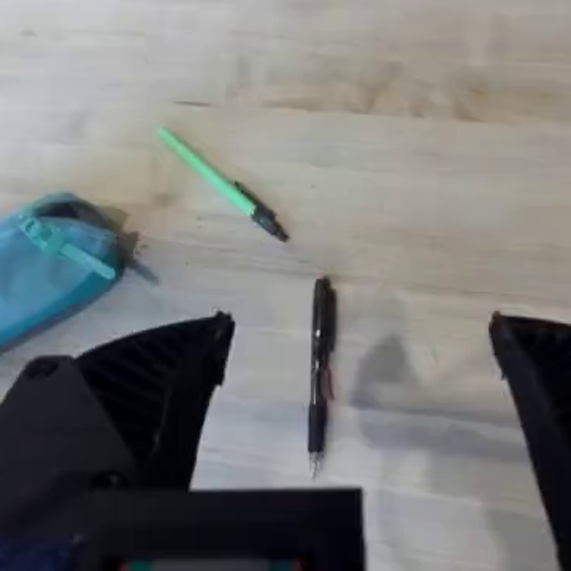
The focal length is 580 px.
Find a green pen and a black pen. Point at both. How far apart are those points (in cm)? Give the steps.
Green pen: at (251, 206), depth ≈ 45.4 cm
Black pen: at (322, 332), depth ≈ 43.3 cm
Gap across the image ≈ 11.2 cm
Depth gap = 45.4 - 43.3 = 2.1 cm
Distance = sqrt(gap across the image^2 + depth gap^2) = sqrt(11.2^2 + 2.1^2) = 11.4 cm
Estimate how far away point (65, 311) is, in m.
0.475
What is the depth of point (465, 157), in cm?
44.5
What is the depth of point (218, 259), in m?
0.461
